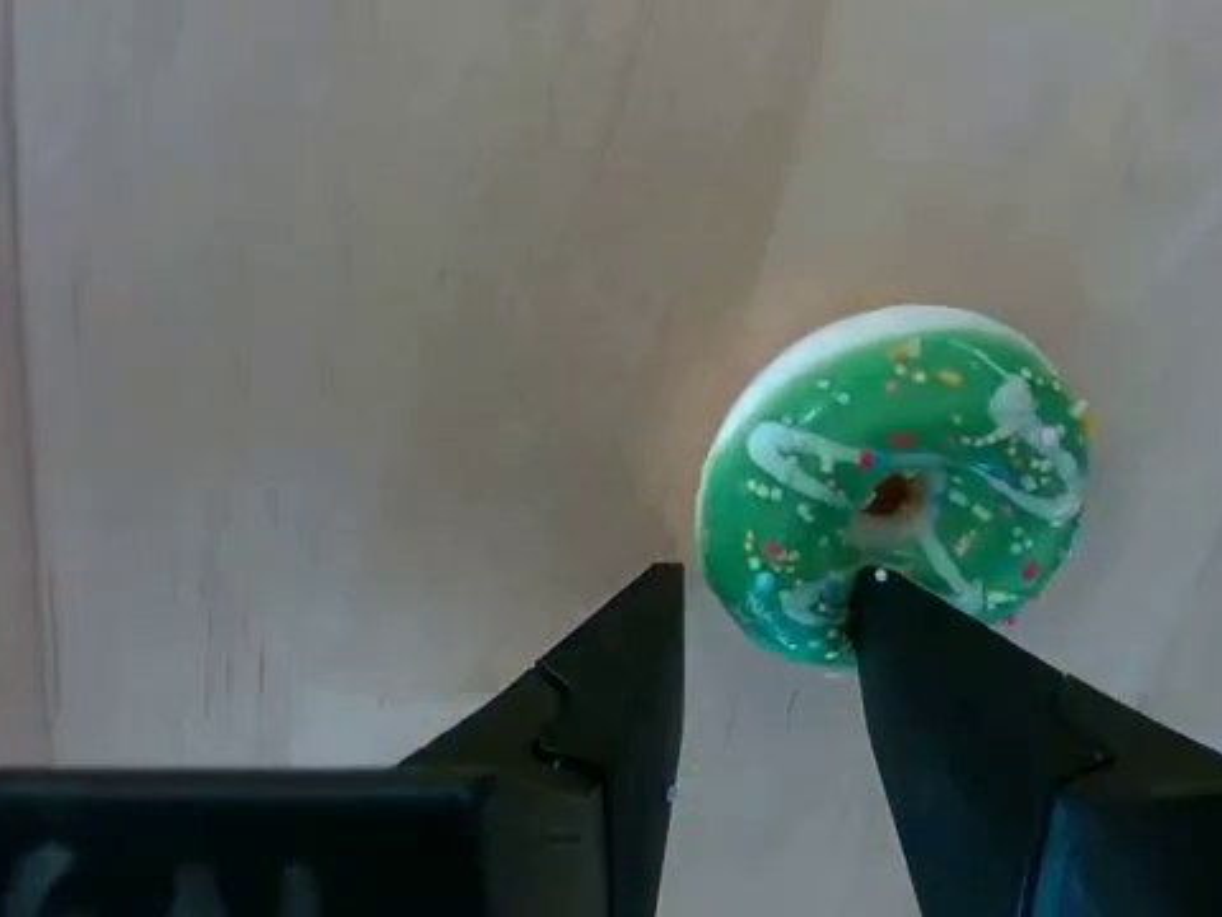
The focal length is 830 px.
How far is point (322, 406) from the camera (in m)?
0.098
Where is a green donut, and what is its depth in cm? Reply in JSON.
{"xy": [897, 457], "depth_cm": 9.9}
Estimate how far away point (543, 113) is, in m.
0.092
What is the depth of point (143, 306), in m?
0.089
